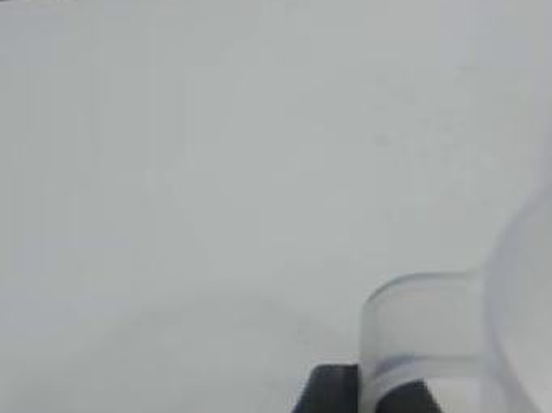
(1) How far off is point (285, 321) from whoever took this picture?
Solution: 243 millimetres
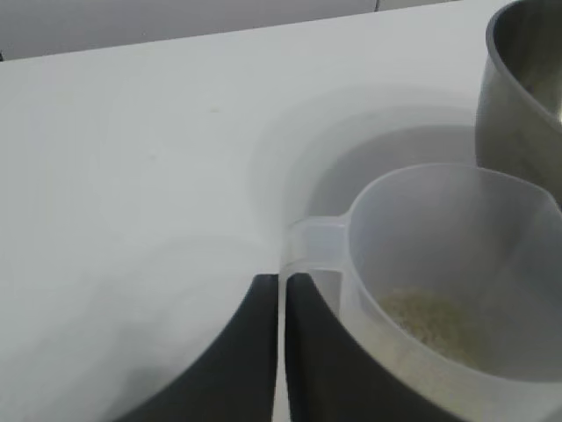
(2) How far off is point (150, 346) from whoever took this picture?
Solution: 181 millimetres
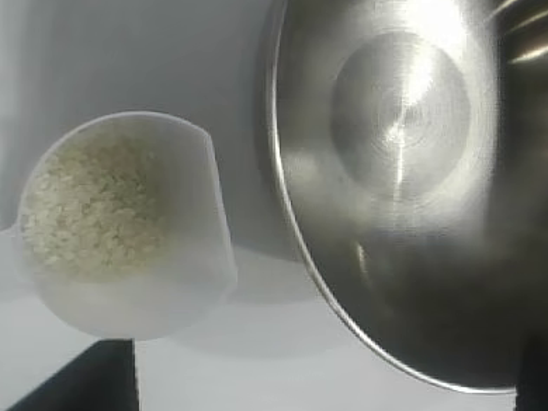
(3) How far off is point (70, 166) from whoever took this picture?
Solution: 298 millimetres
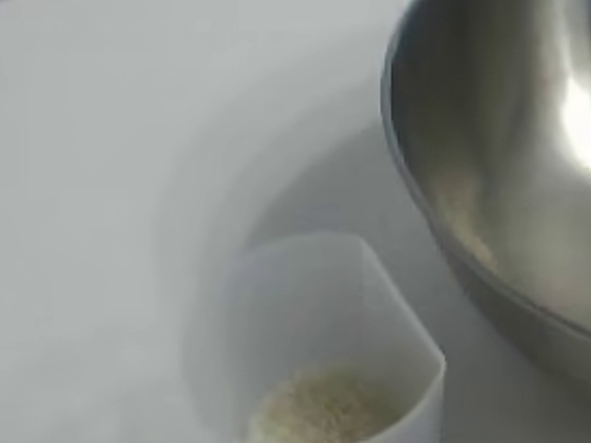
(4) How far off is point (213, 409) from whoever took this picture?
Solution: 369 millimetres
